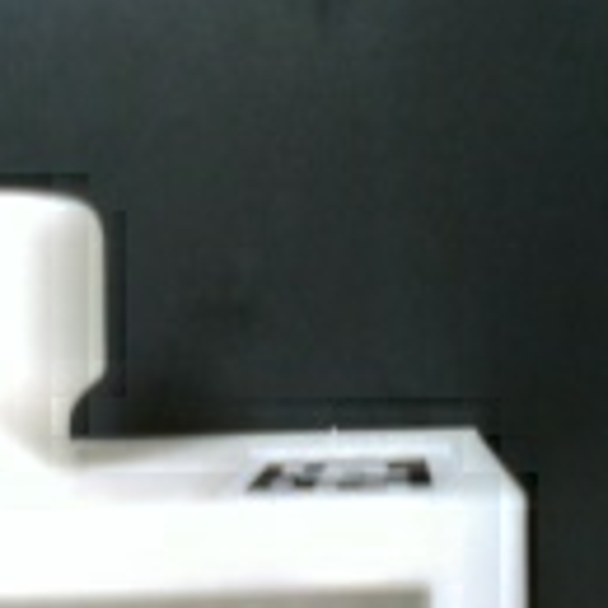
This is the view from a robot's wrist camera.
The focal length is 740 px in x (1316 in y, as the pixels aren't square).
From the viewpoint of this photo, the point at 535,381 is 4 in away.
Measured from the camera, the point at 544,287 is 4 in away.
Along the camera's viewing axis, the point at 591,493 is 4 in out.
